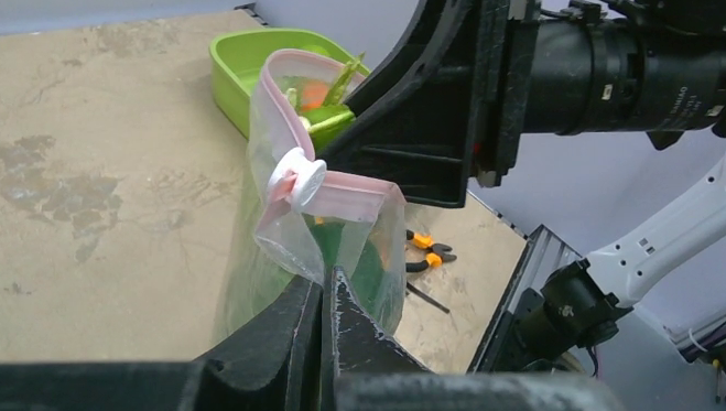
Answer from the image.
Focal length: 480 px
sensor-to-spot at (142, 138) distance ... 57.2 cm
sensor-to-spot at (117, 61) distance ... 64.7 cm
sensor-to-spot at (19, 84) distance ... 53.6 cm
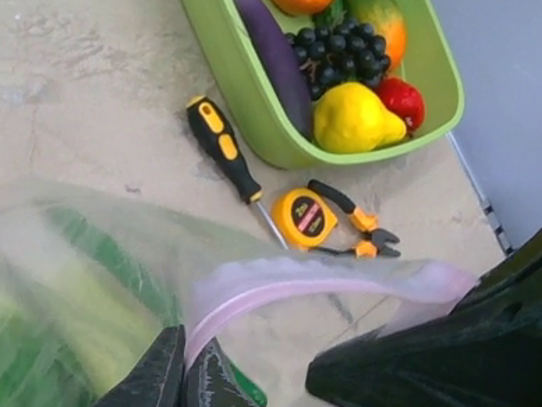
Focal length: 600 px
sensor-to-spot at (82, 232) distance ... 43.6 cm
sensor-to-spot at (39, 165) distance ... 44.3 cm
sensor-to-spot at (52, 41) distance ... 48.1 cm
